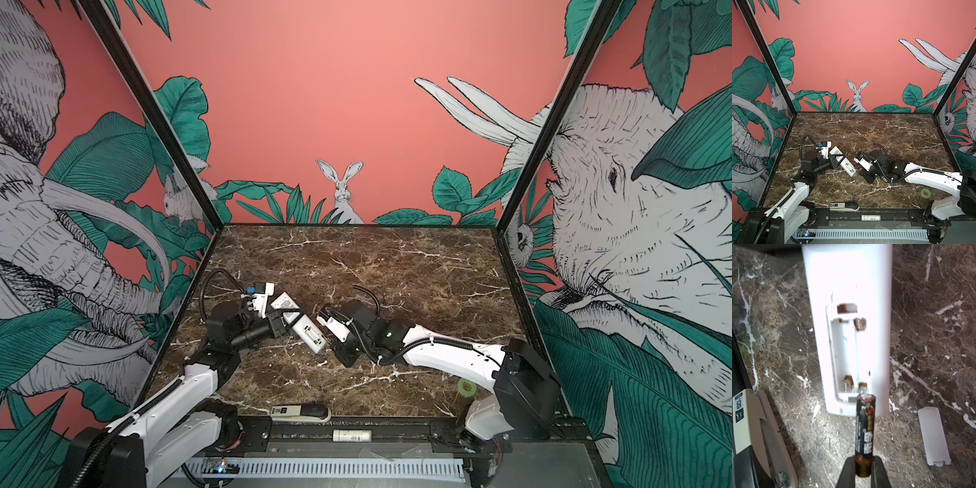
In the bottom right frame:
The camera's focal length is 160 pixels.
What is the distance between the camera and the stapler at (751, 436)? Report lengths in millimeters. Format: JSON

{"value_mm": 196}

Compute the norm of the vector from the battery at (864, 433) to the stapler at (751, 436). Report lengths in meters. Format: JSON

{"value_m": 0.182}

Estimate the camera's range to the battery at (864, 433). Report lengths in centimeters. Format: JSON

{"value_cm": 8.4}

